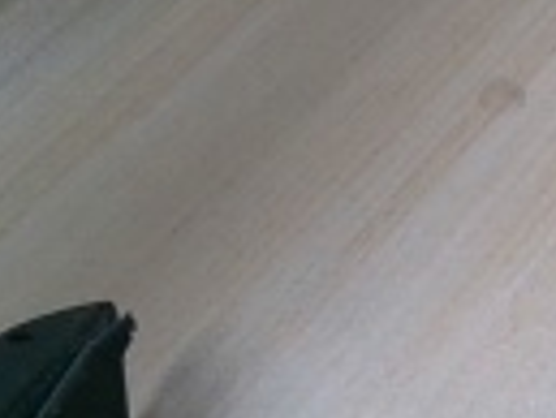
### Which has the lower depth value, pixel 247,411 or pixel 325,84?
pixel 247,411

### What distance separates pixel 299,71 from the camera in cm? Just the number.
13.5

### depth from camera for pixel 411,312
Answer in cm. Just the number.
11.2

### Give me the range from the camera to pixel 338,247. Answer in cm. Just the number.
11.8

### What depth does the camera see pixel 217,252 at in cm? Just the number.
12.0

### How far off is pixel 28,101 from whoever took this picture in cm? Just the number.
13.6

